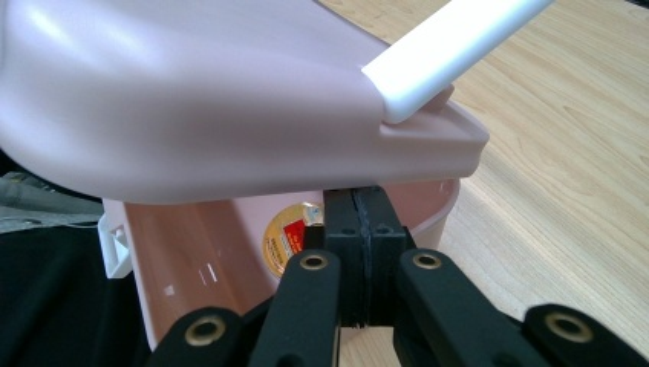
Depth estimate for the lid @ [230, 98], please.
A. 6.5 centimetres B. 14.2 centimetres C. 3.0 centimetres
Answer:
A. 6.5 centimetres
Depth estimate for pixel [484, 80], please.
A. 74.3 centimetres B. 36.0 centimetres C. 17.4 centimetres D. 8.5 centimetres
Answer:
B. 36.0 centimetres
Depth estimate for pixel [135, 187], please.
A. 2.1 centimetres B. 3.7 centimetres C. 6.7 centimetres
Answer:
C. 6.7 centimetres
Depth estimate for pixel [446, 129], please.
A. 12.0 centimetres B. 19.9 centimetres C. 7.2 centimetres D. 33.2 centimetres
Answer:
A. 12.0 centimetres
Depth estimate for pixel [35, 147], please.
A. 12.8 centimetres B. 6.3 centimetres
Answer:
B. 6.3 centimetres
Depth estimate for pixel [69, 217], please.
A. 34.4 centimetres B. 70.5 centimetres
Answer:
A. 34.4 centimetres
